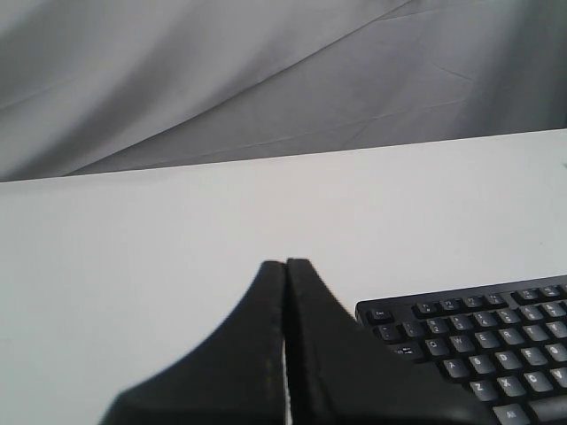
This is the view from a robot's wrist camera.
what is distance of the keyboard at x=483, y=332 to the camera The keyboard at x=483, y=332 sits about 32.5 cm away.
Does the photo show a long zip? Nope.
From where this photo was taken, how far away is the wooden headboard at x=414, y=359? I don't see a wooden headboard.
